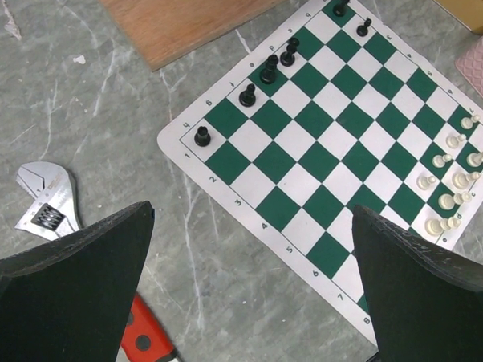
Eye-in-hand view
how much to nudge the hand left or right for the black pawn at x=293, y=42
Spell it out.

Right three centimetres.

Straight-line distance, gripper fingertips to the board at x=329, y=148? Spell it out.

Twenty-seven centimetres.

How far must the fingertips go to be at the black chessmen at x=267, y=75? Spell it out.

Twenty-nine centimetres.

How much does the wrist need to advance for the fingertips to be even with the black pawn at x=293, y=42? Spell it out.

Twenty-eight centimetres.

